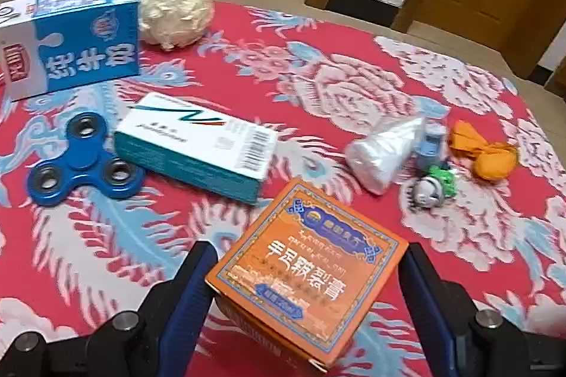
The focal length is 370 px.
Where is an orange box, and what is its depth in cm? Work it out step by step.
Pixel: (308, 276)
Edge pixels: (245, 230), (370, 309)
Apparent span = √((370 - 245)² + (309 - 230)²) = 148 px
Physical span ≈ 4.4 cm
Distance from the camera = focal length × physical span / apparent span = 370 × 4.4 / 148 = 11.0 cm
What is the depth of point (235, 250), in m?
0.104
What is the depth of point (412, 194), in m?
0.247
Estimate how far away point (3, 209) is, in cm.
15.1
